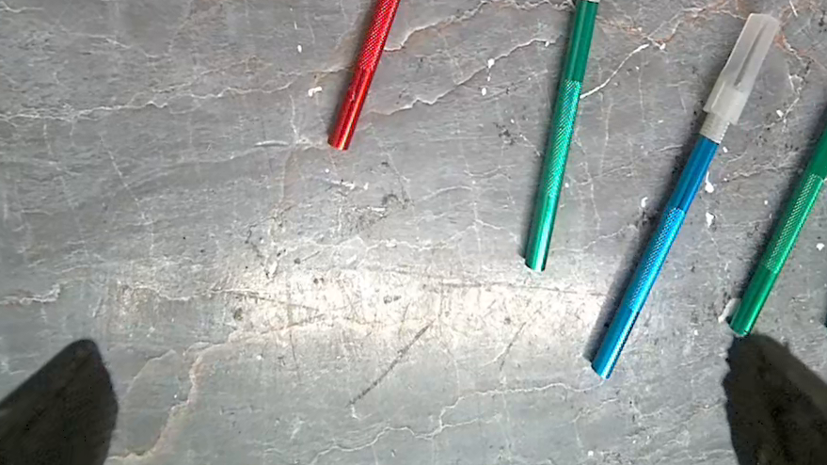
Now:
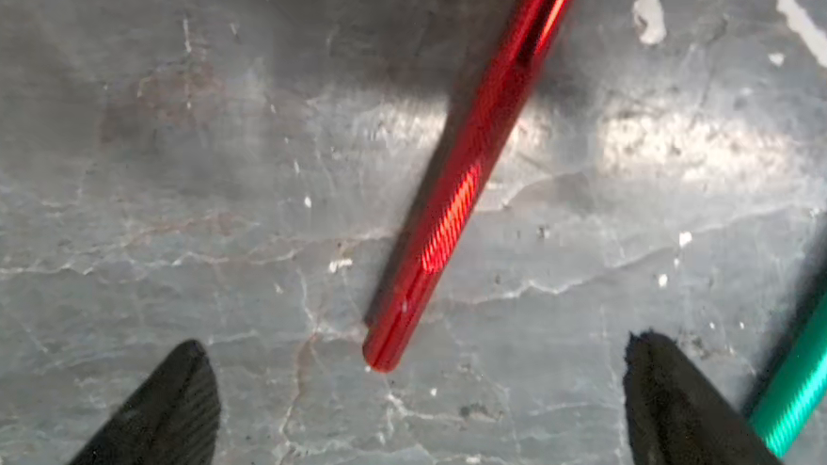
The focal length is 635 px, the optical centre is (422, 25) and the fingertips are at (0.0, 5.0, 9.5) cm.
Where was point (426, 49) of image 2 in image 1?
out of view
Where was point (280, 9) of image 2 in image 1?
out of view
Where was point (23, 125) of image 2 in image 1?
[147, 3]
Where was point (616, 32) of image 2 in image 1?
out of view
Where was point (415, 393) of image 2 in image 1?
[355, 188]
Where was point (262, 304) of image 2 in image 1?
[268, 123]
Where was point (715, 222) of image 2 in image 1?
[503, 52]
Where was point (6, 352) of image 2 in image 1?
[91, 178]
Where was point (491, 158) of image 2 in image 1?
[394, 6]
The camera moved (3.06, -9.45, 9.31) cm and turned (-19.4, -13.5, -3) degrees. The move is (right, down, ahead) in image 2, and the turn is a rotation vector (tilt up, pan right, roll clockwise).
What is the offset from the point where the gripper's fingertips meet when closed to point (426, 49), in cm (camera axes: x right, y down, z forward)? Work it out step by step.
Match in image 1: out of view, so can't triangulate
Estimated depth: about 9.9 cm
Right of the camera = (x - centre x) * depth / focal length = (426 - 422) * 9.9 / 635 = 0.1 cm
Down from the camera = (y - centre y) * depth / focal length = (49 - 25) * 9.9 / 635 = 0.4 cm
Offset = (right, down, depth) - fingertips = (0.1, 0.4, 9.9) - (0.0, 5.0, 9.5) = (0.1, -4.6, 0.4) cm
Would the fingertips close on that exact spot? no
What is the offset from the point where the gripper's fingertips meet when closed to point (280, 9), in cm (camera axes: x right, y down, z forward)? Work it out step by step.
Match in image 1: out of view, so can't triangulate
Estimated depth: about 9.7 cm
Right of the camera = (x - centre x) * depth / focal length = (280 - 422) * 9.7 / 635 = -2.2 cm
Down from the camera = (y - centre y) * depth / focal length = (9 - 25) * 9.7 / 635 = -0.2 cm
Offset = (right, down, depth) - fingertips = (-2.2, -0.2, 9.7) - (0.0, 5.0, 9.5) = (-2.2, -5.2, 0.2) cm
Would the fingertips close on that exact spot? no
